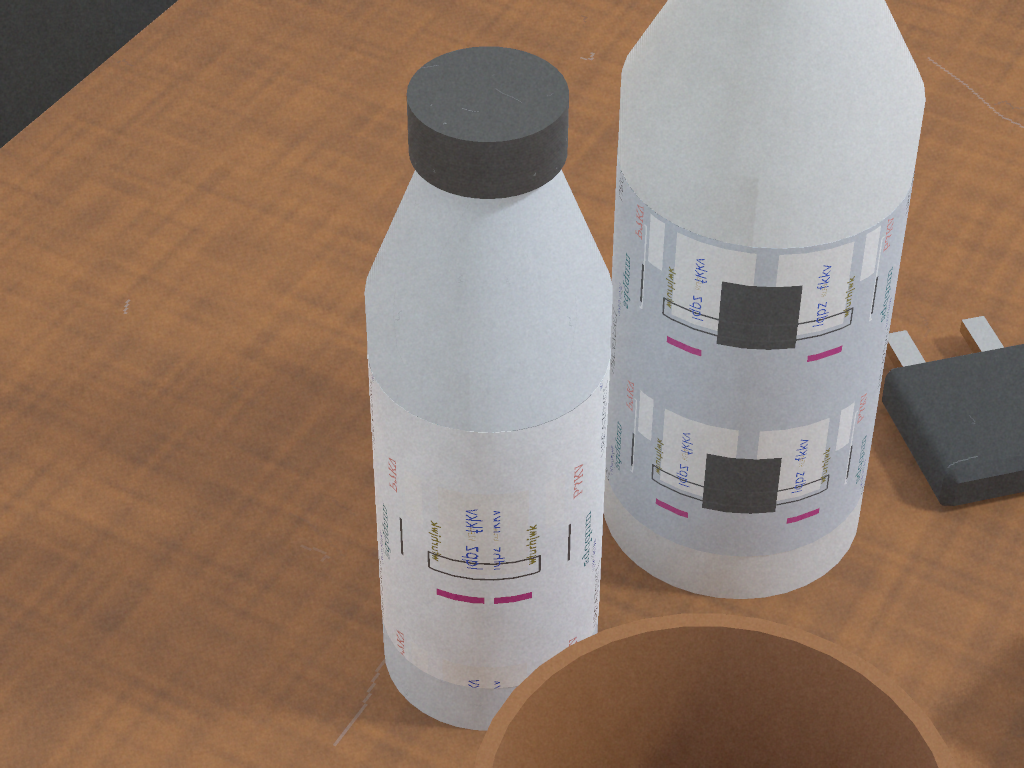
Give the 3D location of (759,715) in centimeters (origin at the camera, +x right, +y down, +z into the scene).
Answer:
(4.5, 6.0, 40.4)

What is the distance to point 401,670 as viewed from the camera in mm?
504

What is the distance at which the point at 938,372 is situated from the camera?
569mm

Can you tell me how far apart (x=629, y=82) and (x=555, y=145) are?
0.06 metres

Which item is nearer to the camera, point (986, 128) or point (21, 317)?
point (21, 317)

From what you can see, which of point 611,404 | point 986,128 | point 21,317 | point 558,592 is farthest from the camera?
point 986,128

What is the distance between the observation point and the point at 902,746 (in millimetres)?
383

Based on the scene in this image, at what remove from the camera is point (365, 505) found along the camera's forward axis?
55.3 centimetres

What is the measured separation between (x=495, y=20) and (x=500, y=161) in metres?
0.31

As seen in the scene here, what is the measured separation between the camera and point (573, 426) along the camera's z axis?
17.57 inches

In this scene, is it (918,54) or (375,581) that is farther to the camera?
(918,54)

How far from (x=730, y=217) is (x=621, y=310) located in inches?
1.99

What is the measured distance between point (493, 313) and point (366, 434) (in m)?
0.15

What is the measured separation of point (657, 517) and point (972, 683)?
0.266 ft

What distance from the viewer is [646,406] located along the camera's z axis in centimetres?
50.3

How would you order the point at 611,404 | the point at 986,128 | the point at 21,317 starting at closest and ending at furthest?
the point at 611,404
the point at 21,317
the point at 986,128

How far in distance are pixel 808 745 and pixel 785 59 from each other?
0.438ft

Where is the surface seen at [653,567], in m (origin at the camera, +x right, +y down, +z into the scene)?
(0.034, 0.044, 0.534)

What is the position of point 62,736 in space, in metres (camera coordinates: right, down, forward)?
(-0.100, 0.079, 0.501)

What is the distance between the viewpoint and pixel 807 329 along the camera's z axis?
1.555 feet

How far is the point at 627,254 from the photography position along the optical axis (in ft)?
1.59

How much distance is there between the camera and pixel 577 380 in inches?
17.27
